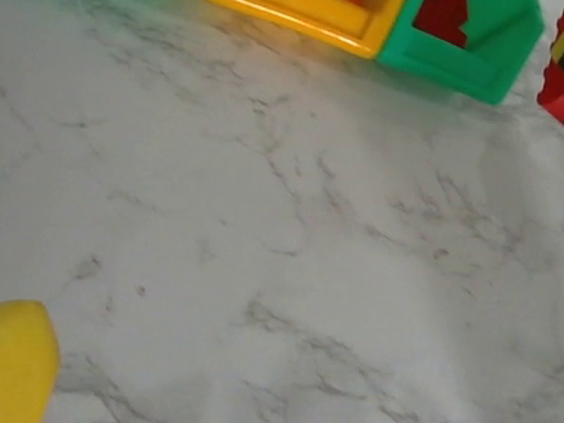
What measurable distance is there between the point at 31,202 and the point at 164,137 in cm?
7.3

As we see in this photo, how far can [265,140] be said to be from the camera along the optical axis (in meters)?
0.344

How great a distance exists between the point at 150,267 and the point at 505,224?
10.77 inches

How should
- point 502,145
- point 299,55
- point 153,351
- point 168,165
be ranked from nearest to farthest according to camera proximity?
point 153,351 < point 168,165 < point 299,55 < point 502,145

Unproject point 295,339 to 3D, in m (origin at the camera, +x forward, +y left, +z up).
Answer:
(0.317, -0.008, -0.068)

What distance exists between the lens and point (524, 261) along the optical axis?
1.406ft

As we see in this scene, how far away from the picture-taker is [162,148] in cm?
31.1

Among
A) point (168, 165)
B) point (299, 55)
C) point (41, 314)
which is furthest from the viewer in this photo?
point (299, 55)

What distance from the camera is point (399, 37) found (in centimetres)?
36.2

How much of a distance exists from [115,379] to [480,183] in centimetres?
29.2

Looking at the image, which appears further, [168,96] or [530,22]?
[530,22]

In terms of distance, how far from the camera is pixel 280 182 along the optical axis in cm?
34.1

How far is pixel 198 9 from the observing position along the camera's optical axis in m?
0.346

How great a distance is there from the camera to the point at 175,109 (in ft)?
1.051

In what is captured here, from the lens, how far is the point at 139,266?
28.8 centimetres

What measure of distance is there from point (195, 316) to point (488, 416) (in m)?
0.204

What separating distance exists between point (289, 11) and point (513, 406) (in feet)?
0.962

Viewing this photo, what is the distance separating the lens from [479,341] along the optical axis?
0.382m

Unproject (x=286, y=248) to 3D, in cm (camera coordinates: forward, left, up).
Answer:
(33.0, -0.3, -2.0)

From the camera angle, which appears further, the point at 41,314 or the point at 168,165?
the point at 168,165

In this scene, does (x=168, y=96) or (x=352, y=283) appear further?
(x=352, y=283)

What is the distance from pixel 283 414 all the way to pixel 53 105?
191 millimetres

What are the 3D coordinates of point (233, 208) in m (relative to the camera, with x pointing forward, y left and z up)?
(0.321, 0.026, 0.002)
